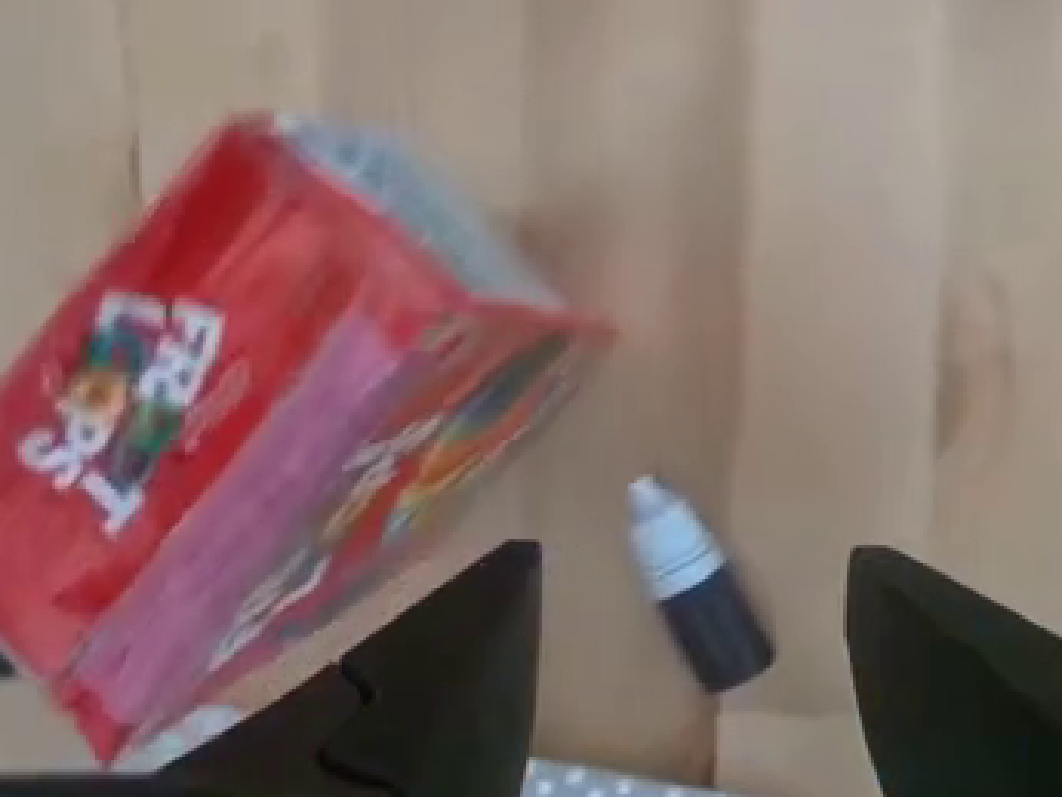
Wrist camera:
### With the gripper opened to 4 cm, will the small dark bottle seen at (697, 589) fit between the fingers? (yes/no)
Yes

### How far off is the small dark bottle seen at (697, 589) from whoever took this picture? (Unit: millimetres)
213 mm

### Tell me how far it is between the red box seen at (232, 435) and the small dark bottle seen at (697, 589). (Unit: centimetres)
12.1 cm

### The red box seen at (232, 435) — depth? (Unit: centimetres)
11.4 cm

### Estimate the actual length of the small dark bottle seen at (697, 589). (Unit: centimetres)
5.0 cm

